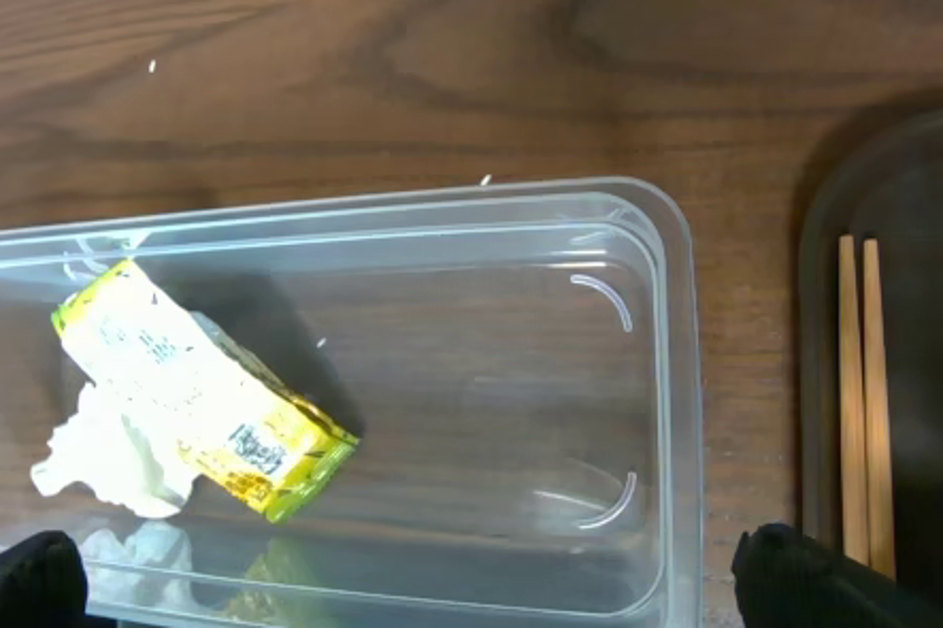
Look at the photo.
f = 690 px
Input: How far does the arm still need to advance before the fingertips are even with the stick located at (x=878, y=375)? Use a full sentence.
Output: Ignoring sideways offset, the stick located at (x=878, y=375) is ahead of the fingertips along the gripper's axis by 13 cm.
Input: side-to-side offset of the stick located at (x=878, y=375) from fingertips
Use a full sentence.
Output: I need to move sideways to line up with the stick located at (x=878, y=375), and the move is 16 cm to the right.
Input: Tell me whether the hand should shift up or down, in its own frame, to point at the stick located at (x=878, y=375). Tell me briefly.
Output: Go down.
